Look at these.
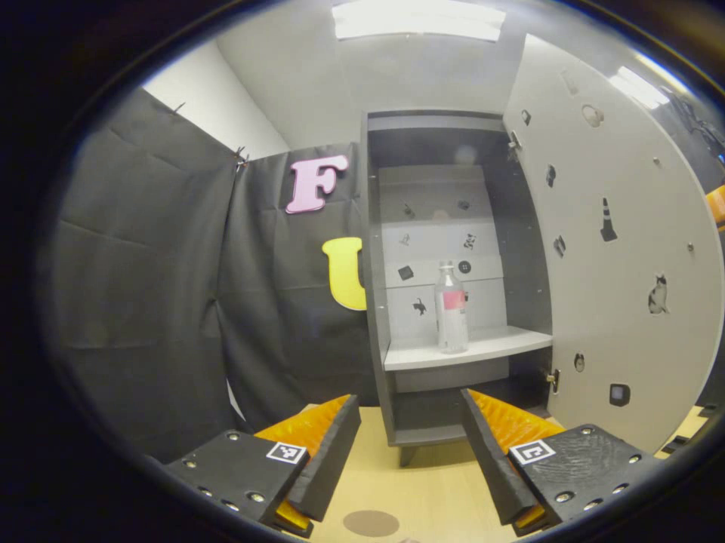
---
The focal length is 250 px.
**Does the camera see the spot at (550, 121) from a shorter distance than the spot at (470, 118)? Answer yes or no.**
Yes.

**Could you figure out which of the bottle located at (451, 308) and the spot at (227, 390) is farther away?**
The spot at (227, 390).

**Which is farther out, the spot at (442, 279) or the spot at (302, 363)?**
The spot at (302, 363).

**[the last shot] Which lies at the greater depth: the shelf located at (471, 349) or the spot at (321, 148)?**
The spot at (321, 148).

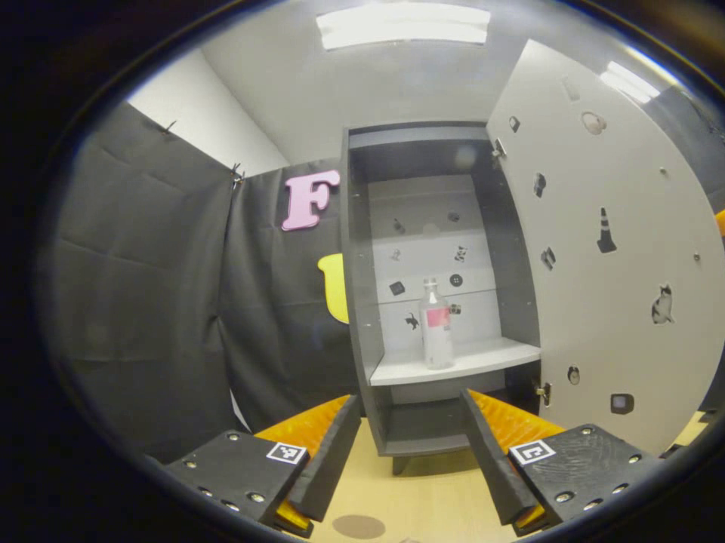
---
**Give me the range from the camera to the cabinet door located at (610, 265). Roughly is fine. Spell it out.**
One hundred seventy-one millimetres.

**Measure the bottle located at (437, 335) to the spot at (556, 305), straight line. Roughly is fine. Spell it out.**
Two hundred thirty-eight millimetres.

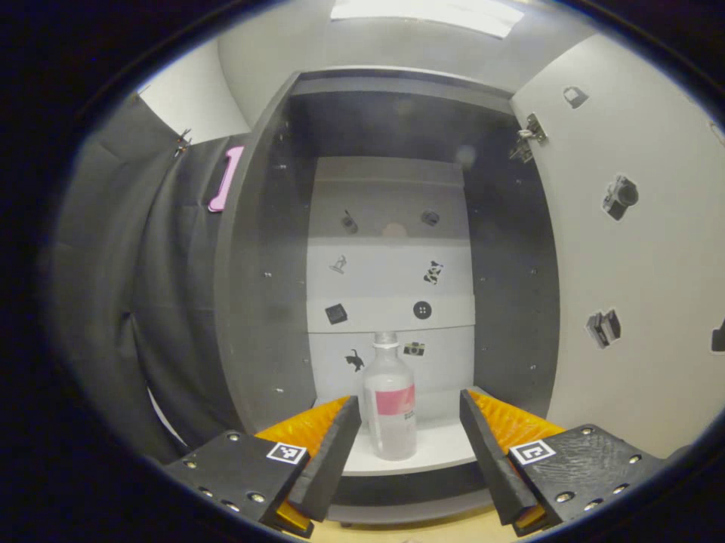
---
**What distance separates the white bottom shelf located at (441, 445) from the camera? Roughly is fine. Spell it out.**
Two hundred forty-nine millimetres.

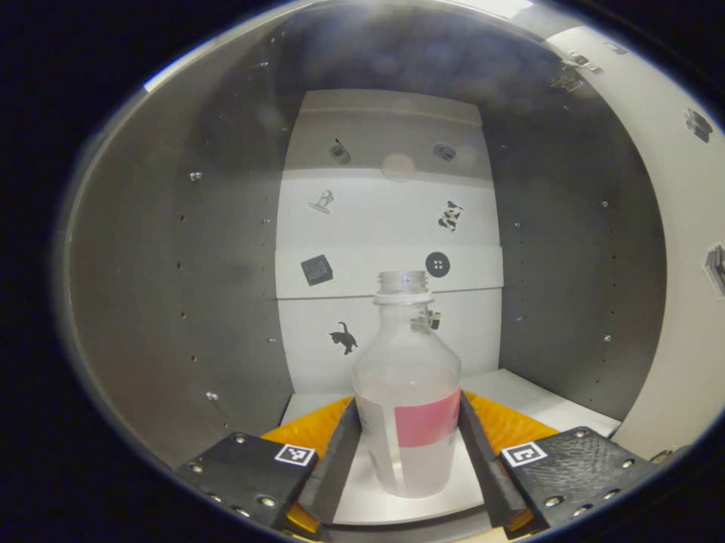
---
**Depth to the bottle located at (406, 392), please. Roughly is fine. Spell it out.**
Ninety-five millimetres.

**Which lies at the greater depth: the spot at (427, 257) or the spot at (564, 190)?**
The spot at (427, 257).

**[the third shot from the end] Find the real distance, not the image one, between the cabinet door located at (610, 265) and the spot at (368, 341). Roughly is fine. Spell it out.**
Four hundred sixty millimetres.

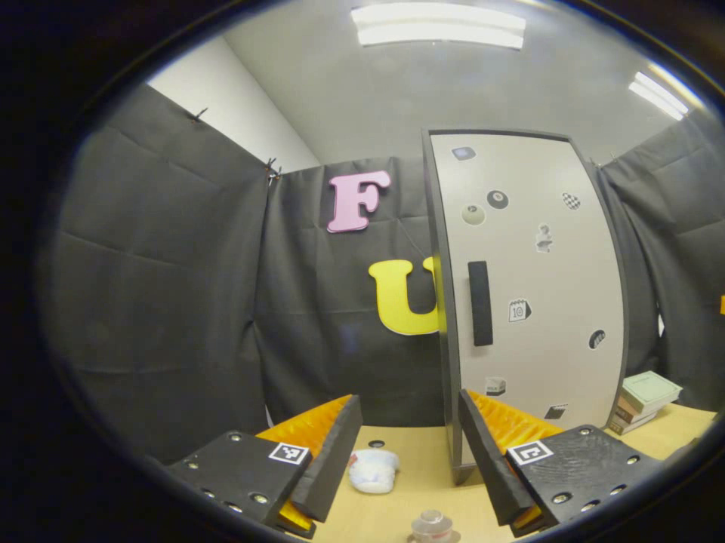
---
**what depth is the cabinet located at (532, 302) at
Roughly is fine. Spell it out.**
Three hundred nineteen millimetres.

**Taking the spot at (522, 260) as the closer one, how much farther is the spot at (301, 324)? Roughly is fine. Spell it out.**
Six hundred thirty-one millimetres.

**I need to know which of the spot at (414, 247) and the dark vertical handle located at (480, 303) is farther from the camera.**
The spot at (414, 247).

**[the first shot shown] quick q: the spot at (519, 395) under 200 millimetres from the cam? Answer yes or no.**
No.

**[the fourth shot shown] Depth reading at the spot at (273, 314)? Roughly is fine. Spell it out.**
Three hundred twenty-two millimetres.

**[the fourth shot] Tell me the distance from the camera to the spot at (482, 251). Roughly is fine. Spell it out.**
Three hundred sixty-nine millimetres.

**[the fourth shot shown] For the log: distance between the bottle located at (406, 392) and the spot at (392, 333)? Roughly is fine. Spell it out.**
Thirty-three millimetres.

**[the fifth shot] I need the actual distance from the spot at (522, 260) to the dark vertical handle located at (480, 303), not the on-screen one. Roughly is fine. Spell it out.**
One hundred twelve millimetres.

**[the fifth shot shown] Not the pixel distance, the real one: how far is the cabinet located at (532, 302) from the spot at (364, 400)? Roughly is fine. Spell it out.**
Eight hundred thirty millimetres.

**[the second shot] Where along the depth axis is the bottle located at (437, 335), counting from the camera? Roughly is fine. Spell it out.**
Four hundred thirty-nine millimetres.

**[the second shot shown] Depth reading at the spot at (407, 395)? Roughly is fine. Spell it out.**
Six hundred thirty-four millimetres.

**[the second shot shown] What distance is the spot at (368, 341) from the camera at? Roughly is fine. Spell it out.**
Four hundred ninety-one millimetres.

